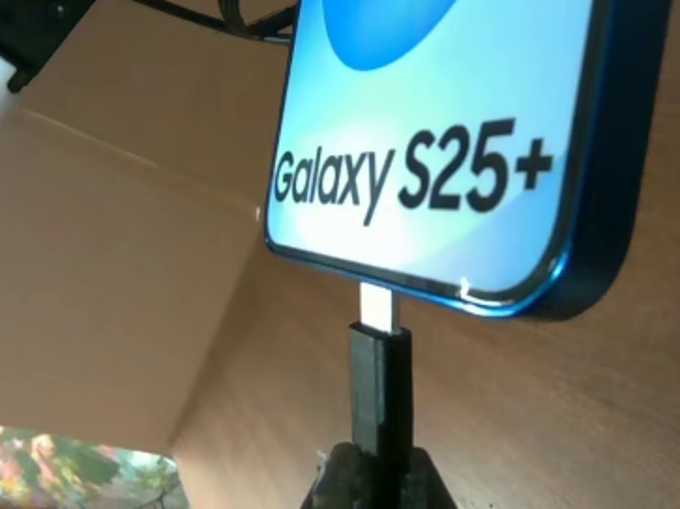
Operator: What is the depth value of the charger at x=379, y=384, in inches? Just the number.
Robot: 3.5
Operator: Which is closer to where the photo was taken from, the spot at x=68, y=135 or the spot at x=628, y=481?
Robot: spot at x=628, y=481
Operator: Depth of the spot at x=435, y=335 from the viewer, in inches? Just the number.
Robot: 19.6
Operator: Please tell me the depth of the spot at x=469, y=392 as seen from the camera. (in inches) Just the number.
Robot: 17.4
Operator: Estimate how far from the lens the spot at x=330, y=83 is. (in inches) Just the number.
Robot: 3.7
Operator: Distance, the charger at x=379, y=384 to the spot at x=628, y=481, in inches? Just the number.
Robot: 11.5
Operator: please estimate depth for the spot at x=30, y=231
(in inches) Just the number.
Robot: 32.4
